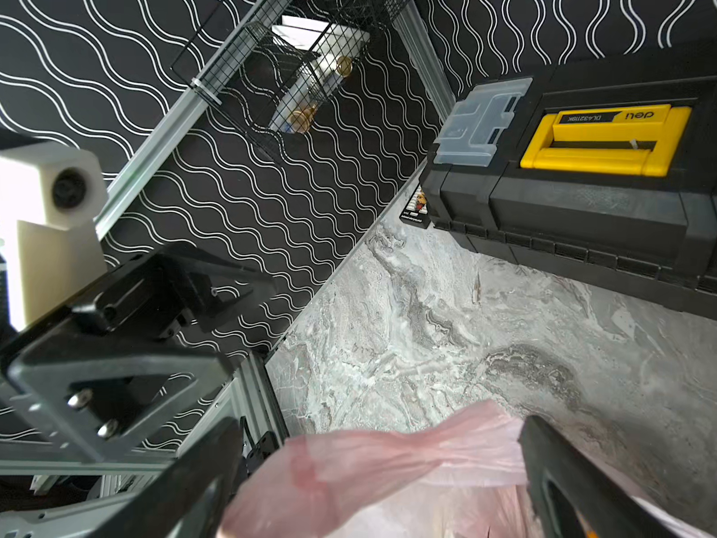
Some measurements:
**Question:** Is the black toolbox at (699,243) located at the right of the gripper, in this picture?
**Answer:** Yes

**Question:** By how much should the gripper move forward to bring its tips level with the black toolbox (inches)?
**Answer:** 6

